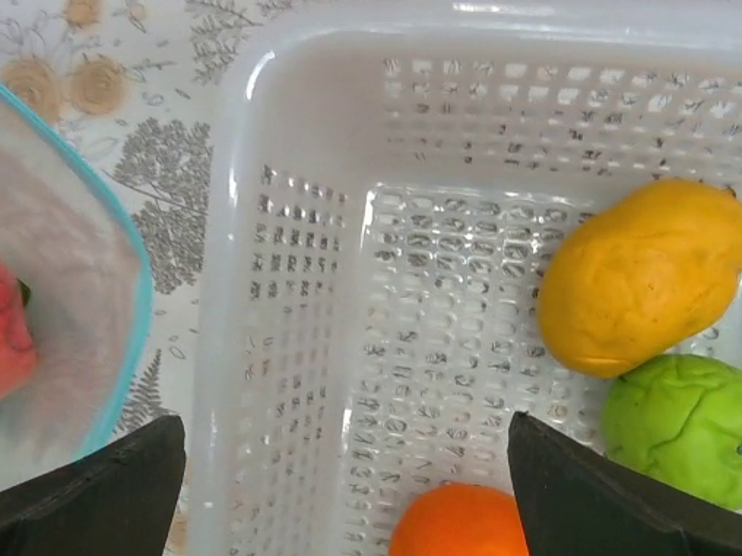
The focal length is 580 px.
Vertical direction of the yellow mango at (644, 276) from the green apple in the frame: up
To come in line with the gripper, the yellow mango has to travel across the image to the left.
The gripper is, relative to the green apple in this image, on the left.
